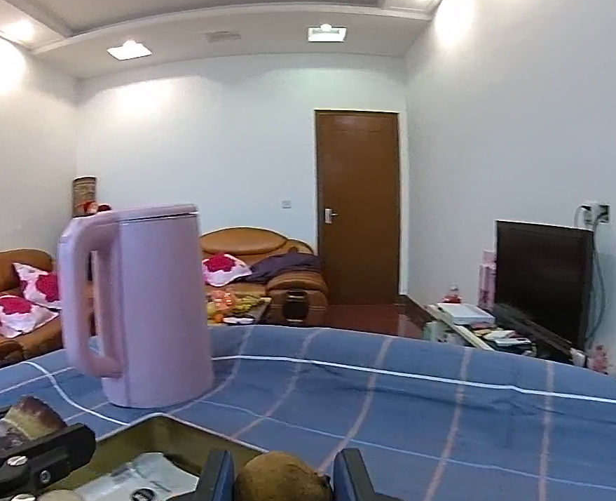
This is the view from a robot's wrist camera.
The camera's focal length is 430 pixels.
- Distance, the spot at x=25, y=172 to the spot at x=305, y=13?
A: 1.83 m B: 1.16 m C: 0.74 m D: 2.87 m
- D: 2.87 m
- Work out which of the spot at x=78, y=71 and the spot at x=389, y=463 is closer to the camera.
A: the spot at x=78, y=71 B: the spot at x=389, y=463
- B: the spot at x=389, y=463
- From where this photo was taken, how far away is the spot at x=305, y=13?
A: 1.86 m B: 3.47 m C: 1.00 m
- B: 3.47 m
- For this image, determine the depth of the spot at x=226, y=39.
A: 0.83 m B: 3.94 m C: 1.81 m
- B: 3.94 m
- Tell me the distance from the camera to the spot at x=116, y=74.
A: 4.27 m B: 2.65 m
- A: 4.27 m
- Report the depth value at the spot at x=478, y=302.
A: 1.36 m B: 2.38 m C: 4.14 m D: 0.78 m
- B: 2.38 m
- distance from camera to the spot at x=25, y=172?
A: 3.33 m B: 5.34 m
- A: 3.33 m
